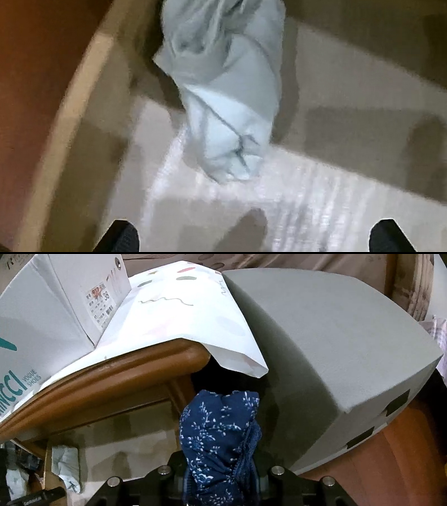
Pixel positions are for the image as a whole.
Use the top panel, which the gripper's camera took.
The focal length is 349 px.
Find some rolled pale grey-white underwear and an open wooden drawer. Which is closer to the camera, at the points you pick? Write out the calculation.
Rolled pale grey-white underwear: at (226, 63), depth ≈ 15.9 cm
Open wooden drawer: at (60, 142), depth ≈ 12.2 cm
Depths: 12.2 < 15.9
Closer to the camera: open wooden drawer
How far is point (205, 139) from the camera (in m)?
0.17
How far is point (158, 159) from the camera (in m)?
0.19
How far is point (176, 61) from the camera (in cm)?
14.7
